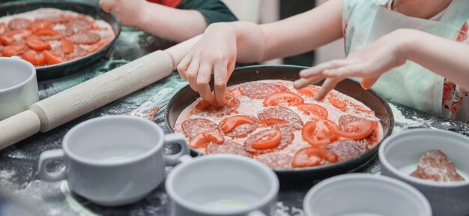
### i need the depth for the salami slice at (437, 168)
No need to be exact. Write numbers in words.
Nine hundred forty-one millimetres.

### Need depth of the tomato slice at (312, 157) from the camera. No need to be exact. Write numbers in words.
One thousand thirty-eight millimetres.

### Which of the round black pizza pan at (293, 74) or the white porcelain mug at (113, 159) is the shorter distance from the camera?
The white porcelain mug.

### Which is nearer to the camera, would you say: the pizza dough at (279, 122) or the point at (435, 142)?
The point at (435, 142).

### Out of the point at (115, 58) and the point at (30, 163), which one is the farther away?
The point at (115, 58).

